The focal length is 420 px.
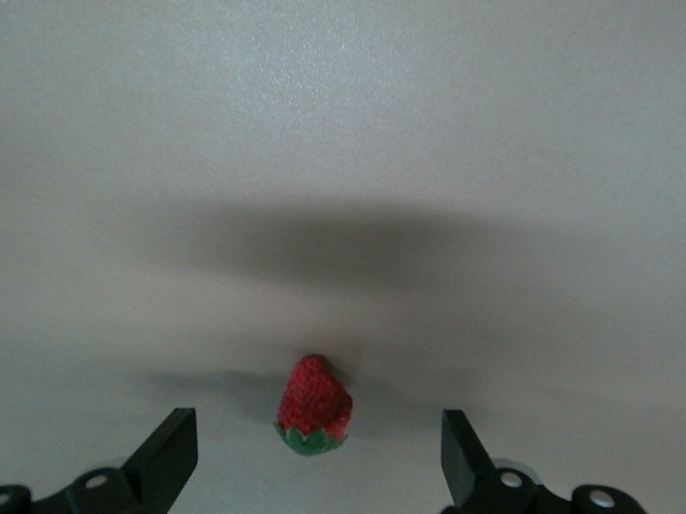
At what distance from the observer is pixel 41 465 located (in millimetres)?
197

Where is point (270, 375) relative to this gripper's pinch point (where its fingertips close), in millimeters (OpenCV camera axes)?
(-24, -11, 24)

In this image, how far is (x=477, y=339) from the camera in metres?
0.186

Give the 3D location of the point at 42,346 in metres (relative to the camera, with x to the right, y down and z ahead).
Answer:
(-0.134, 0.037, 0.181)

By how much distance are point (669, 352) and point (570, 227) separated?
0.265ft

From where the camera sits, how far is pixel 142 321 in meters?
0.180

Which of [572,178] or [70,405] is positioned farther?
[70,405]

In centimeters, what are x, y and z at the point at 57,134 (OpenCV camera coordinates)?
(-11.1, -4.9, 15.9)

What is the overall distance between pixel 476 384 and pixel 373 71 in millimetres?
143

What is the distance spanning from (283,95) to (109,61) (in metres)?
0.065

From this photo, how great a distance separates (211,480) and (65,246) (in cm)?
12.8

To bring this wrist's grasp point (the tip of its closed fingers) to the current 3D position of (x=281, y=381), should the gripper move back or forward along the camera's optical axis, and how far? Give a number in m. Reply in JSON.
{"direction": "forward", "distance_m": 0.025}

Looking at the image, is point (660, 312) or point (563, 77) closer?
point (563, 77)

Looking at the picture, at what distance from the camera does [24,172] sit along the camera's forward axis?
162mm

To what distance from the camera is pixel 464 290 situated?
7.09 inches

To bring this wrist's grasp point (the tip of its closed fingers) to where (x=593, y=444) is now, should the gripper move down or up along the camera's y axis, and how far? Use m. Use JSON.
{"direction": "down", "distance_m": 0.028}

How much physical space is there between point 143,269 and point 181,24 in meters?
0.096

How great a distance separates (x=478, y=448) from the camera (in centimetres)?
12.1

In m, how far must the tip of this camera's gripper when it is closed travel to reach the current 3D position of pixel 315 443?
0.011

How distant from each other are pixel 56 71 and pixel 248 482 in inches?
7.72

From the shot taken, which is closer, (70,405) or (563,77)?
(563,77)

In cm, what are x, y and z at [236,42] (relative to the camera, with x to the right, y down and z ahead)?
(-4.1, -8.1, 15.2)

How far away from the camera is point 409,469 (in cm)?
20.4

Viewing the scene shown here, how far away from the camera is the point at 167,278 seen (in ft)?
0.574

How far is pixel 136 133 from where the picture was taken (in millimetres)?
159
